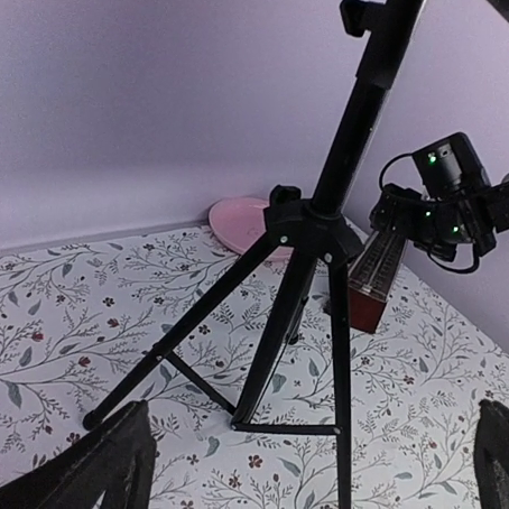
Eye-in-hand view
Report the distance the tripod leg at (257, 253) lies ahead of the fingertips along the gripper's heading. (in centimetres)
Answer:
Approx. 16.2 centimetres.
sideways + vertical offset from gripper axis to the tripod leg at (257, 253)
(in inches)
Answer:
Left 1.5 inches; down 1.3 inches.
